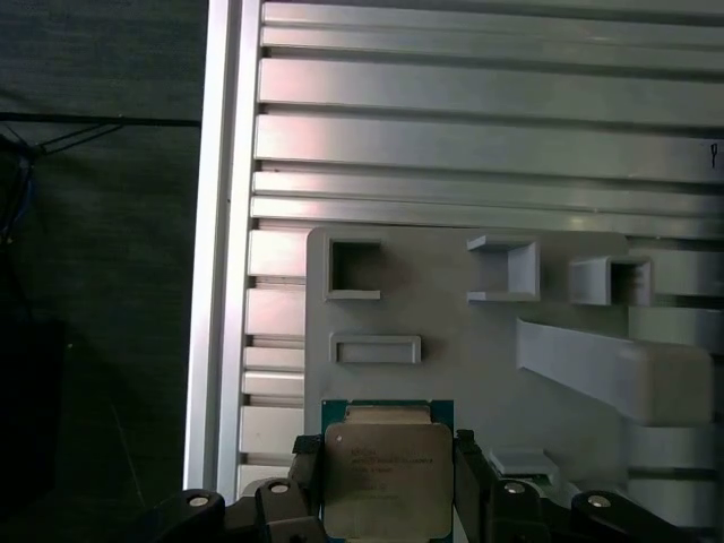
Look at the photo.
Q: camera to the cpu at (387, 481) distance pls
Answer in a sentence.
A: In camera coordinates, the cpu at (387, 481) has a depth of 5.8 in.
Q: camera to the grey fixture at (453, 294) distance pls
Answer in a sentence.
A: In camera coordinates, the grey fixture at (453, 294) has a depth of 11.8 in.
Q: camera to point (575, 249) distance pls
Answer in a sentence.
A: In camera coordinates, point (575, 249) has a depth of 11.9 in.
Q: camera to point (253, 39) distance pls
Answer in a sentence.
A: In camera coordinates, point (253, 39) has a depth of 12.2 in.
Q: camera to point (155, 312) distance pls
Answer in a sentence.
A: In camera coordinates, point (155, 312) has a depth of 45.2 in.
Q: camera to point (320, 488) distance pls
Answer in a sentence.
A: In camera coordinates, point (320, 488) has a depth of 5.7 in.
